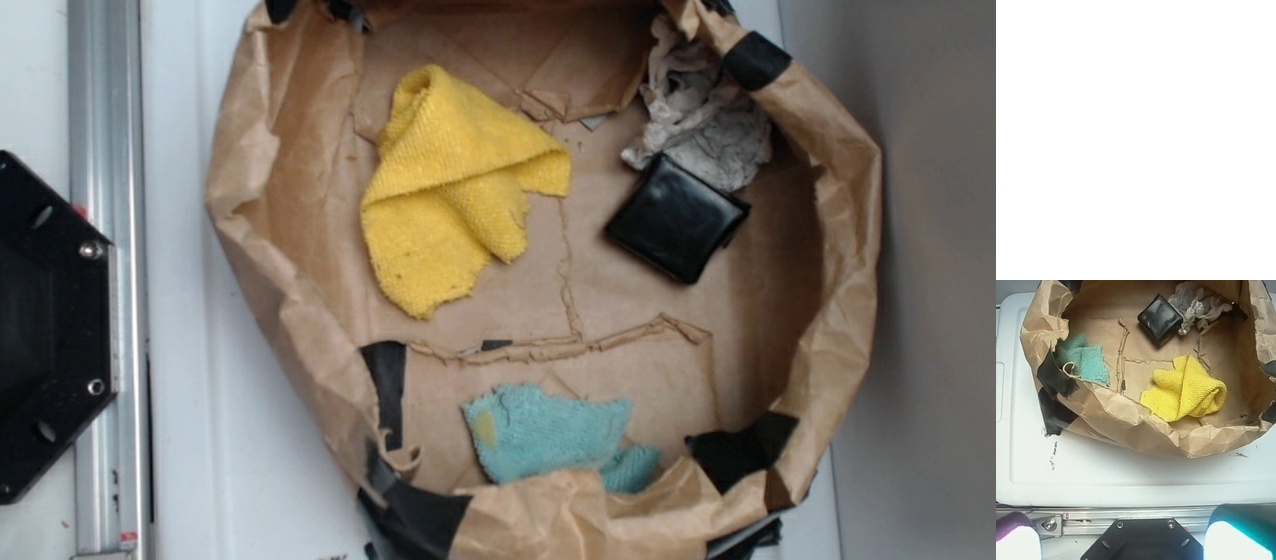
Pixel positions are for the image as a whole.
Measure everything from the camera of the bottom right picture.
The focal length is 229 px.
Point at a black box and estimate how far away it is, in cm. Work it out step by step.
Pixel: (1159, 318)
Endpoints: (1146, 307), (1173, 335)
Size in pixels = sqrt((1173 - 1146)^2 + (335 - 307)^2) = 39 px
True size ≈ 4.8 cm
Depth = focal length * true size / size in pixels = 229 * 4.8 / 39 = 28.2 cm
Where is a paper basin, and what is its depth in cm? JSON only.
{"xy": [1112, 411], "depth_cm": 18.1}
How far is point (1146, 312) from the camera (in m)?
0.28
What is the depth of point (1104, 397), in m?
0.18
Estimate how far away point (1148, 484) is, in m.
0.28
